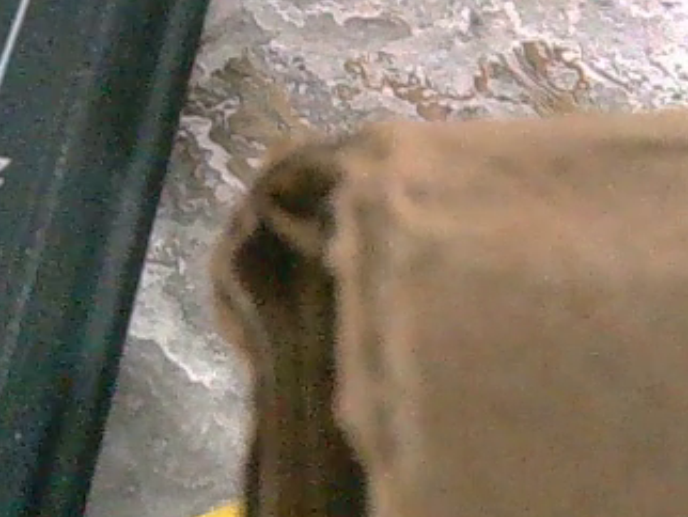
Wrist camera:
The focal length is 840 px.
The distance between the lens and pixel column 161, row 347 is 17.0 cm.
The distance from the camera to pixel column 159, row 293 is 17.4 cm.
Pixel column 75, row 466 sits 15.8 cm from the camera.
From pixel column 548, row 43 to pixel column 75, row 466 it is 13.0 cm.
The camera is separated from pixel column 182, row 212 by 17.9 cm.
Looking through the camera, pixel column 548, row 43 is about 18.3 cm away.
